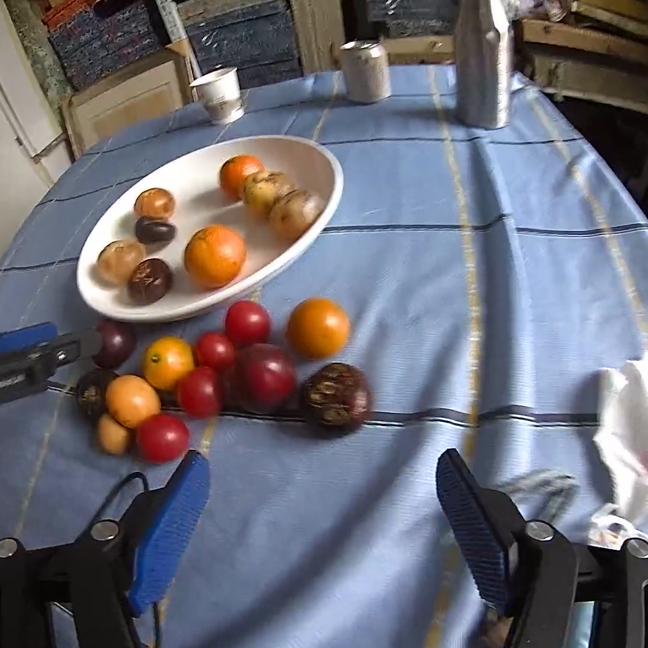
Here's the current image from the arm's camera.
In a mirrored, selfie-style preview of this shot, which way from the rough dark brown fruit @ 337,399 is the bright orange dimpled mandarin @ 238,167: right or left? right
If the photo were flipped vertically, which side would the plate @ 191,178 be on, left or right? left
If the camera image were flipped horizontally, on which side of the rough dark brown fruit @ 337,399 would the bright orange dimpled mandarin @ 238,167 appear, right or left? right
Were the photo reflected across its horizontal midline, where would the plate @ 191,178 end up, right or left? left
